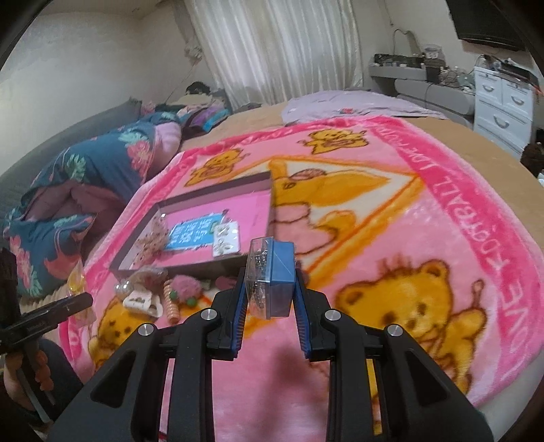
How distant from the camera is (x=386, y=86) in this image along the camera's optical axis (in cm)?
197.8

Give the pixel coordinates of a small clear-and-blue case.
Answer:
[272, 275]

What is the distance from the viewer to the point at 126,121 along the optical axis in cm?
148.3

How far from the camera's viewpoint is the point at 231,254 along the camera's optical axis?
0.29 meters

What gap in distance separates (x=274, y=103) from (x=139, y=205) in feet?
8.05

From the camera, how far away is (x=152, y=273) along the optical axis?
24.7 centimetres

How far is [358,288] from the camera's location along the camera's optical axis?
0.21m

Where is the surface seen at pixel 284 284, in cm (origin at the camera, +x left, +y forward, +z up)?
(-0.7, 10.1, -3.1)

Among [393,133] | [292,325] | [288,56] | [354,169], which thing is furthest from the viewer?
[288,56]

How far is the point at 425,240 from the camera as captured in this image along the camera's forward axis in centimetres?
22.4

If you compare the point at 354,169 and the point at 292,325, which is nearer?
the point at 292,325

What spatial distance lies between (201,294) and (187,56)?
3080mm

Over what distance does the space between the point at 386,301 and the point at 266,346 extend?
5.15 inches

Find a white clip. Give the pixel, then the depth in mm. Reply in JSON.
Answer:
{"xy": [141, 300], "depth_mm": 235}

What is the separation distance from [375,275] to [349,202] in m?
0.15

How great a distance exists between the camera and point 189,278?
0.24 metres

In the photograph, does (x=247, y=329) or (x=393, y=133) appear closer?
(x=247, y=329)

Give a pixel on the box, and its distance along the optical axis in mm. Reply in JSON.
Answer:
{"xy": [189, 269], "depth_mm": 255}

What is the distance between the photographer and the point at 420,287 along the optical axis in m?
0.18

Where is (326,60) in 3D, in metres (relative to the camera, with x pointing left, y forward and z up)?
(-0.738, 2.010, 2.114)
